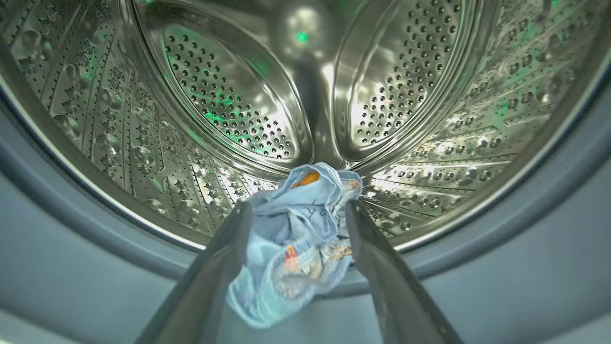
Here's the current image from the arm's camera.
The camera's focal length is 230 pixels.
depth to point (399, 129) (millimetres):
394
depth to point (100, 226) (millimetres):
147
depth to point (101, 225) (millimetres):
148
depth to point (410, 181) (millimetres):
342
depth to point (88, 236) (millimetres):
137
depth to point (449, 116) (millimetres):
341
